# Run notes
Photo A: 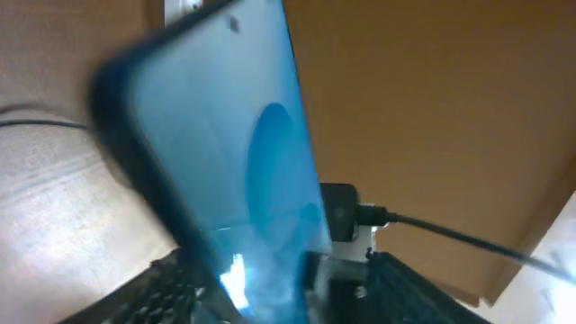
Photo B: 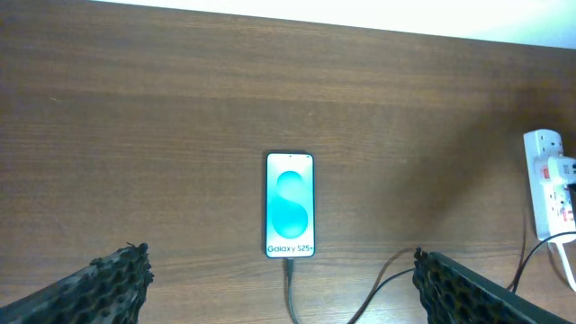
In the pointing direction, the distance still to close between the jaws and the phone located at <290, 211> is 296 mm.
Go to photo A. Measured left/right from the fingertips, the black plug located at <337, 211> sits 37 mm right.
